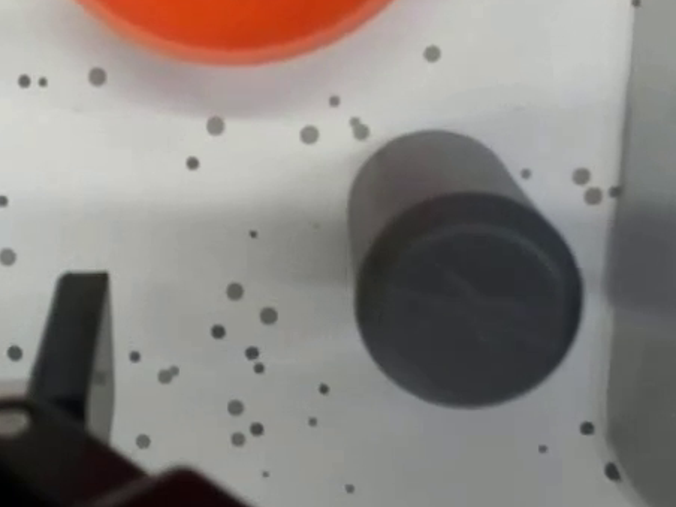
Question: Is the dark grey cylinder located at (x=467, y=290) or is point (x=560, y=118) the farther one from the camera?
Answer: point (x=560, y=118)

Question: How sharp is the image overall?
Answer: Soft and slightly blurry

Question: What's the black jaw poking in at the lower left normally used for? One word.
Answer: Gripping

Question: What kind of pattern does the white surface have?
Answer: It's scattered with grey and dark speckles of different sizes.

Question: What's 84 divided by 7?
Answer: 84 divided by 7 is 12.

